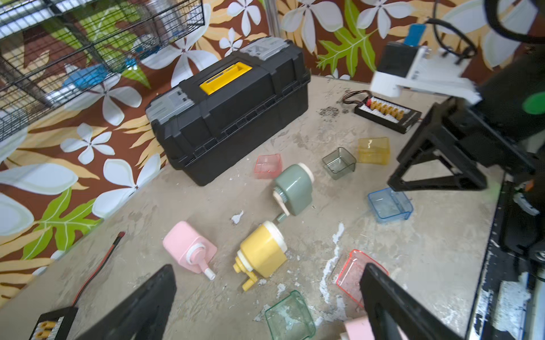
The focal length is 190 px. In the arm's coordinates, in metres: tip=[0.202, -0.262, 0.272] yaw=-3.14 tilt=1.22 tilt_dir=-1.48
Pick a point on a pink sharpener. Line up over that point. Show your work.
Pink sharpener: pixel (190, 248)
Where the gripper would land: (312, 326)
Error right in the picture: about -0.186 m
Error up in the picture: about 0.096 m
Picture right, in the arm's axes = (cos(yaw), sin(yaw)) = (cos(-3.14), sin(-3.14)) = (-1.000, -0.002)
Picture up, in the arm's axes = (-sin(yaw), cos(yaw)) = (0.002, -1.000)
Move = error right * picture right + error up * picture up = -0.186 * (-1.000, -0.002) + 0.096 * (0.002, -1.000) = (0.186, -0.096) m
Goal = tip + move = (0.202, -0.262) + (0.186, -0.096) = (0.388, -0.358) m
Length of the move = sqrt(0.186^2 + (-0.096)^2) = 0.209 m
Lined up before the move (within 0.02 m)? 0.209 >= 0.02, so no
